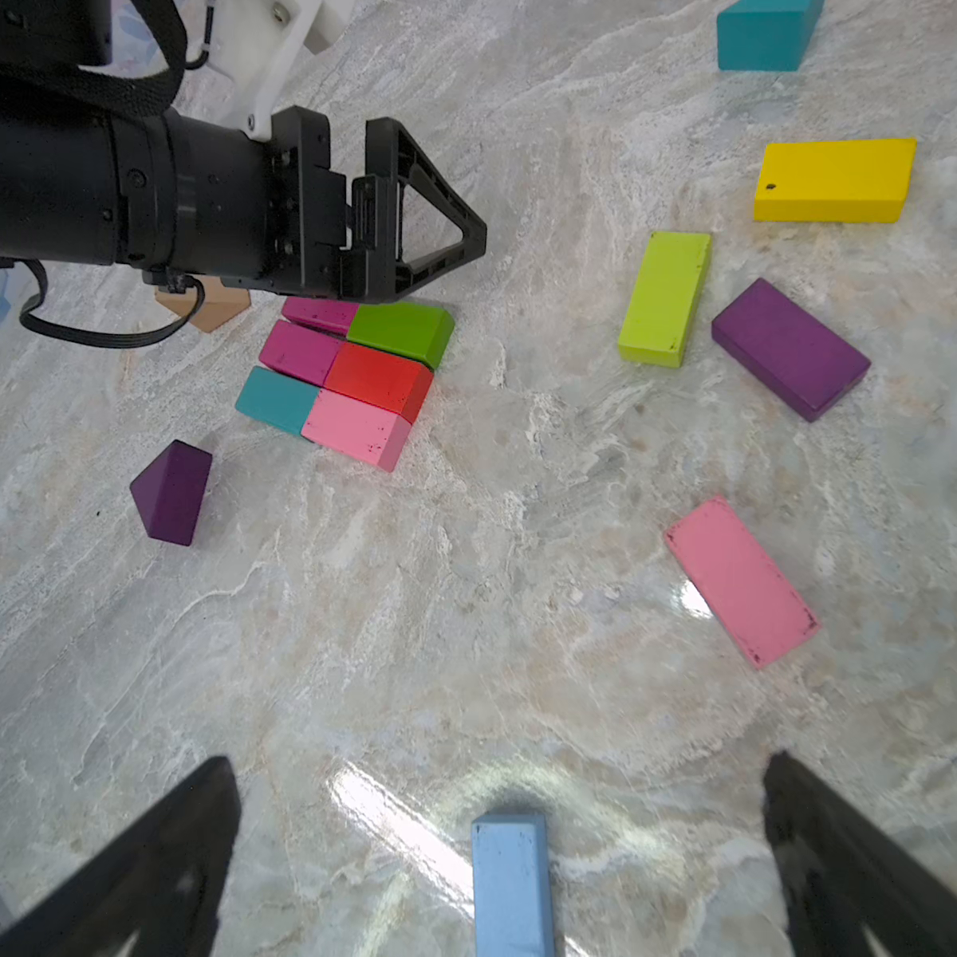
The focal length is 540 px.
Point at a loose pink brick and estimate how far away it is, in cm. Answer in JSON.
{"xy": [742, 581], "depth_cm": 21.2}
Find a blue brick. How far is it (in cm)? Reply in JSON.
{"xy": [510, 883], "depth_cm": 21.1}
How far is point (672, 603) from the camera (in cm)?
23.3
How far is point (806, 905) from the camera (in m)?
0.083
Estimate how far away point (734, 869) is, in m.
0.200
